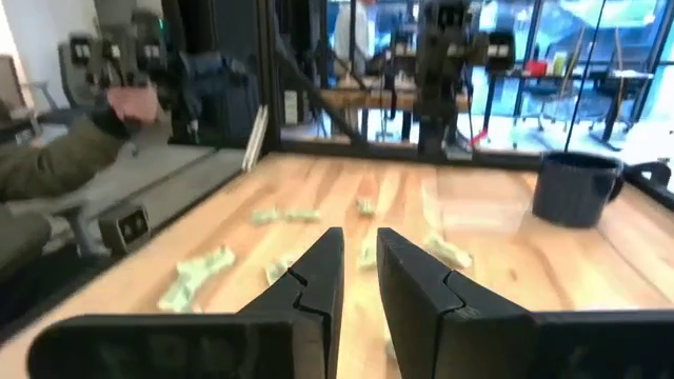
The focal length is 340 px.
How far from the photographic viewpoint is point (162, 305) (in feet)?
1.074

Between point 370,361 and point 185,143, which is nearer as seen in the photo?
point 370,361

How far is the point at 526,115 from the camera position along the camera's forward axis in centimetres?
367.6

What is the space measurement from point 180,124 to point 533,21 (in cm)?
389.6

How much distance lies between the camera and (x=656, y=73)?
338.7cm

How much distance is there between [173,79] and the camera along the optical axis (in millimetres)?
772

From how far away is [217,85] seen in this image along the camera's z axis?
87.9 cm

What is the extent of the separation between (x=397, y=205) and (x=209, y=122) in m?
0.561

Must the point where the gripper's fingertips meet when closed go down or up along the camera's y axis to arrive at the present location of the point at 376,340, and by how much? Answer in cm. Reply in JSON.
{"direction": "down", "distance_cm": 11.4}

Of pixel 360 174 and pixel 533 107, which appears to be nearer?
pixel 360 174

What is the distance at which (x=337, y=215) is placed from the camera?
0.516 metres

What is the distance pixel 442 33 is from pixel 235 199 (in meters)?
0.420

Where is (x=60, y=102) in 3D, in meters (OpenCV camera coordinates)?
(-2.625, -0.809, 3.250)

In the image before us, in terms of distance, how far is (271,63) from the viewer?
744 mm

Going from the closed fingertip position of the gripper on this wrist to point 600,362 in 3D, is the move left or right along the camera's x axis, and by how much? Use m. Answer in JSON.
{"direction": "right", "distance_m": 0.019}

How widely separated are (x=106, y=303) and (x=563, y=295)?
460mm

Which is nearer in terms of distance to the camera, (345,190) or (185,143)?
(345,190)

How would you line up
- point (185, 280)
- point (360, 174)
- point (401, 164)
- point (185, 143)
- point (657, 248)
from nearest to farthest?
1. point (185, 280)
2. point (657, 248)
3. point (360, 174)
4. point (401, 164)
5. point (185, 143)

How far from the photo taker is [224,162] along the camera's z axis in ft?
2.545

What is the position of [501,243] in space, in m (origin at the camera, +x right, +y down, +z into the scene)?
(0.216, 0.073, 0.441)

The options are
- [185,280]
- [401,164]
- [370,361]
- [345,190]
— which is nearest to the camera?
[370,361]

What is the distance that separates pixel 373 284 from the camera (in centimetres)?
36.6

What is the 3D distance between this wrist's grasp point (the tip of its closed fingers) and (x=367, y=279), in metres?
0.278

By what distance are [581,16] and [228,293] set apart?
14.292ft

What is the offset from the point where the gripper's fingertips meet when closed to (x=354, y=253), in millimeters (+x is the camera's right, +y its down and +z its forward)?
(14, 62, 313)

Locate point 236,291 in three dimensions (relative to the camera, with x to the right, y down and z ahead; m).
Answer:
(-0.101, 0.107, 0.354)

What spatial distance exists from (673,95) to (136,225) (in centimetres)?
482.3
